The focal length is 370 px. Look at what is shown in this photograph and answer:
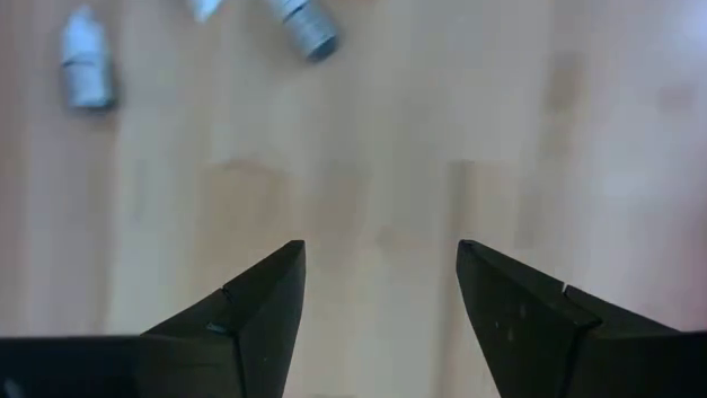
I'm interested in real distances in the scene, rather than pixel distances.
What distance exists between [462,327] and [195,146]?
17.5 cm

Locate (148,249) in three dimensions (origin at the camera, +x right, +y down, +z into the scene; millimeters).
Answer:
(-108, 27, 193)

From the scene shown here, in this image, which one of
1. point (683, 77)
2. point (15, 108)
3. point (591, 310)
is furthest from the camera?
point (683, 77)

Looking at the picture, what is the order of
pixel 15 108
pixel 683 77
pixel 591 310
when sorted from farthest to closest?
pixel 683 77 > pixel 15 108 > pixel 591 310

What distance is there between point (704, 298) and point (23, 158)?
38.4cm

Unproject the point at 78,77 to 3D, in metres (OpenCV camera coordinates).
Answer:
(-0.128, -0.057, 0.169)

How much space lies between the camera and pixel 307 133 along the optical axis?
194 mm

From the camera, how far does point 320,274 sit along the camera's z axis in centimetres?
19.9

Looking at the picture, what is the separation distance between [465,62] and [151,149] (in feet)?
0.56

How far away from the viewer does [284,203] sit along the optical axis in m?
0.20

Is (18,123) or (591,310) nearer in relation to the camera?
(591,310)

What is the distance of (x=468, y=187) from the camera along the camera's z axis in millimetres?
201

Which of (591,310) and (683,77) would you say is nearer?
(591,310)

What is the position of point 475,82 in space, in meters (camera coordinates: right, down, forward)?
(0.066, -0.063, 0.198)

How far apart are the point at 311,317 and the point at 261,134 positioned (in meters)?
0.10

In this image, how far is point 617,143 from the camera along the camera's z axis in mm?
205

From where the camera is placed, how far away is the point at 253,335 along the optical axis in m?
0.06

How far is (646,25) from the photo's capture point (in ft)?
0.66

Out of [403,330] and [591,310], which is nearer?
[591,310]

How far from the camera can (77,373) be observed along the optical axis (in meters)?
0.04

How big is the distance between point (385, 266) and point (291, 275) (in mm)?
122

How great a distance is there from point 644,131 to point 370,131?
156 millimetres

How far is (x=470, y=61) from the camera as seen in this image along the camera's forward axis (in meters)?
0.20
